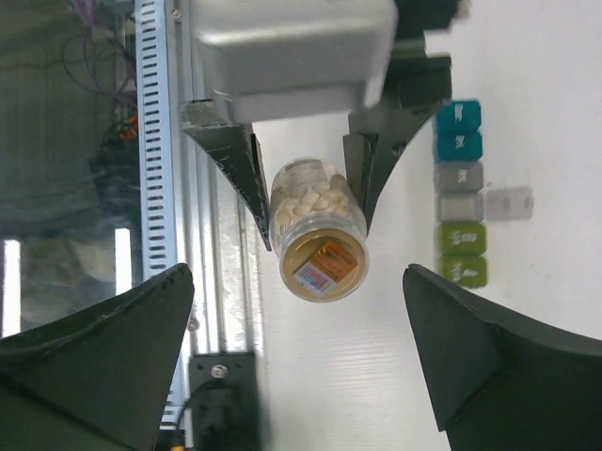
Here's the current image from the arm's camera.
What's the distance to the point at (529, 266) from the camera position? Report lengths in cm. Reply in plain English. -> The camera is separated from the point at (529, 266) by 33.8 centimetres.
Which object lies further away from the lens, the point at (181, 78) or the point at (489, 375)? Reply in plain English. -> Between the point at (181, 78) and the point at (489, 375), the greater distance from the camera belongs to the point at (181, 78).
Estimate the distance from the camera to the point at (332, 278). Report lengths in cm. Reply in plain English. -> Seen from the camera, the point at (332, 278) lies at a depth of 16.2 centimetres.
What's the depth of the point at (146, 158) in this frame? Report lengths in cm. Reply in plain English. -> The distance between the lens and the point at (146, 158) is 40.2 centimetres.
The point at (297, 13): less than 14 centimetres from camera? Answer yes or no. -> Yes
Please tell me the depth of the point at (533, 367) as seen from the camera. Report lengths in cm. Reply in plain English. -> Seen from the camera, the point at (533, 367) lies at a depth of 6.7 centimetres.
What's the straight distance from the point at (297, 13) over to the point at (146, 158)? Report lengths in cm. Reply in plain English. -> In the real scene, the point at (297, 13) and the point at (146, 158) are separated by 37.6 centimetres, point to point.
